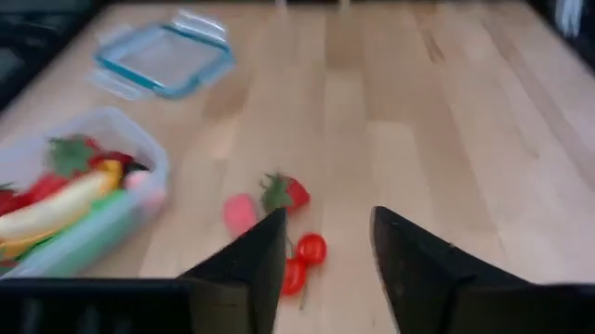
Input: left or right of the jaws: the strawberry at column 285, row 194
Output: left
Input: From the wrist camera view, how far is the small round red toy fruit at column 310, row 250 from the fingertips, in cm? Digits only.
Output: 11.5
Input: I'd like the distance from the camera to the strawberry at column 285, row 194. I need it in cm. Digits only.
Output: 24.2
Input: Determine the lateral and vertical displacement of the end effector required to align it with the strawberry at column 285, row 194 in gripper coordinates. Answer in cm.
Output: left: 2.2, then down: 4.5
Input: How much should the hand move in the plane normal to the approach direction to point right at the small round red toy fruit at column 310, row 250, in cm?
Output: left: 0.3, then down: 7.3
